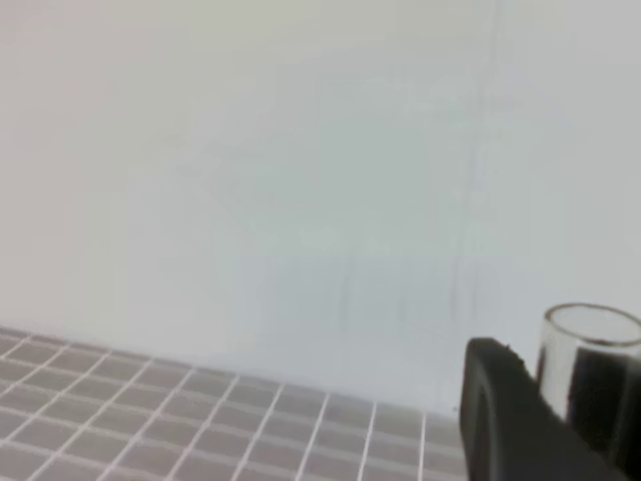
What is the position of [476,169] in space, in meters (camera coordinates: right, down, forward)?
(0.145, -0.077, 0.532)

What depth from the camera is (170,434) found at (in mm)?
539

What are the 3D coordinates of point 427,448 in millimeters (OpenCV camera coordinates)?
(107, 173, 557)

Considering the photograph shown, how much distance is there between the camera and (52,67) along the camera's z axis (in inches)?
23.41

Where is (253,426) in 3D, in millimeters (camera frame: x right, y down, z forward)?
(-51, 155, 562)

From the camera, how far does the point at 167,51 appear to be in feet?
1.849

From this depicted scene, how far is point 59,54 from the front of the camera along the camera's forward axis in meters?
0.589

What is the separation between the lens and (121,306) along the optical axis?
66.1 centimetres

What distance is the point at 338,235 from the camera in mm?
579

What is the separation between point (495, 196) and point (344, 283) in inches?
6.35

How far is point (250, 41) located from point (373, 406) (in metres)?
0.368

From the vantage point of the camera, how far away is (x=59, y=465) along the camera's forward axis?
48.6 cm

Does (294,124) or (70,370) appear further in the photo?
(70,370)

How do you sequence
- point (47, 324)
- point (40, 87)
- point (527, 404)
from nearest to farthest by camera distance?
point (527, 404)
point (40, 87)
point (47, 324)

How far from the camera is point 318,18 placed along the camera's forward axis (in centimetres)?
52.5

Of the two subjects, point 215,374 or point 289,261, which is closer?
point 289,261

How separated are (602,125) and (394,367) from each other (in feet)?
0.940

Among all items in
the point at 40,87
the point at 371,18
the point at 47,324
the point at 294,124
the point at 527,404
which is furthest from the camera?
the point at 47,324

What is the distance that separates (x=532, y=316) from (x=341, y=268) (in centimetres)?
18.1

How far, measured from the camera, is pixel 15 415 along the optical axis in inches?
21.37

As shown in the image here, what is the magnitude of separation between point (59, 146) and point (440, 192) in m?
0.380

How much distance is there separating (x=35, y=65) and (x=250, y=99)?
8.69 inches

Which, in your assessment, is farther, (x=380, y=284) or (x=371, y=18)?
(x=380, y=284)
